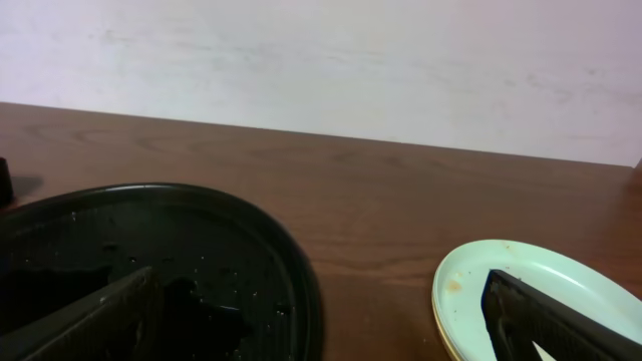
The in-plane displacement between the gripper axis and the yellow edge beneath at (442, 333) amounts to 9.6 cm right and 14.3 cm down.
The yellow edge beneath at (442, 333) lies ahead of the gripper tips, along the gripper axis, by 10.8 cm.
